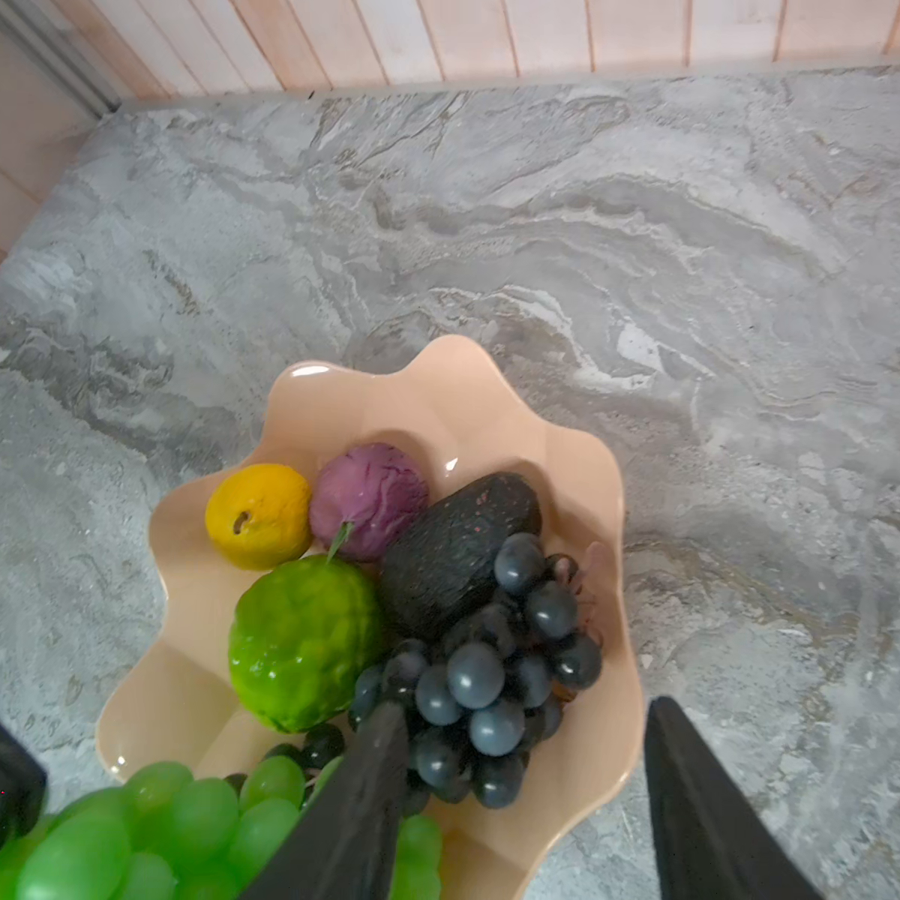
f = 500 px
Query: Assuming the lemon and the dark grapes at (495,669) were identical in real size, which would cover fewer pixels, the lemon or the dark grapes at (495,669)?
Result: The lemon
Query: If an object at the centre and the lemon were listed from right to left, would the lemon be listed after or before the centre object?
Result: After
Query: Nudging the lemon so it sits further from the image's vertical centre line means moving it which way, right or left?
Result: Left
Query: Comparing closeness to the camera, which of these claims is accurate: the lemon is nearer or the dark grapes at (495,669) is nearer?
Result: The dark grapes is nearer
